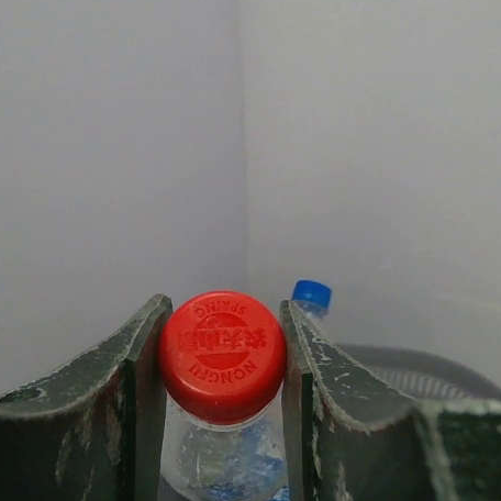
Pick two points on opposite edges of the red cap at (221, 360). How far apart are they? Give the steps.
Real size ≈ 3.2 cm
Edge pixels: (221, 291), (221, 423)
Apparent size = 423 − 291 = 132 px
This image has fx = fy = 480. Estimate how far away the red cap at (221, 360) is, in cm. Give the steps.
Depth = focal length × real size ÷ apparent size = 480 × 3.2 ÷ 132 = 11.6 cm
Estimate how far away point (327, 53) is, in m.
0.400
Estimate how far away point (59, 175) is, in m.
0.264
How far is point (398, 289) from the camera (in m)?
0.453
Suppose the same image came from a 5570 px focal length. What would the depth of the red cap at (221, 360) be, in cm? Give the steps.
Depth = focal length × real size ÷ apparent size = 5570 × 3.2 ÷ 132 = 135.0 cm
